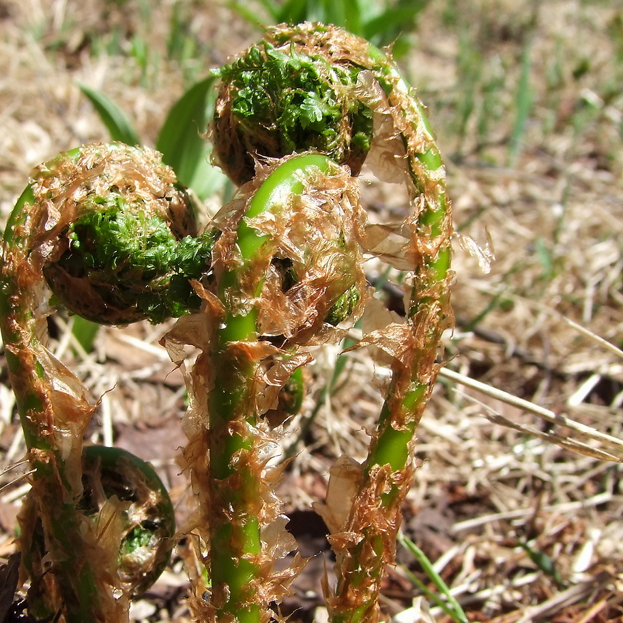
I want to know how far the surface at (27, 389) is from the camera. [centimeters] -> Approx. 17.2 centimeters.
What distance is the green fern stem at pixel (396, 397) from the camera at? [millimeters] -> Approx. 179 millimeters.
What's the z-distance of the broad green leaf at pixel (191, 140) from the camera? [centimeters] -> Approx. 30.3 centimeters.
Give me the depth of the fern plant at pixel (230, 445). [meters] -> Approx. 0.167 meters.
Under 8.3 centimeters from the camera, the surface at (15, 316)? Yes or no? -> No.
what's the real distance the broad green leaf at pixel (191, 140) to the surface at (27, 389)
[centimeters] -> Approx. 14.7 centimeters.
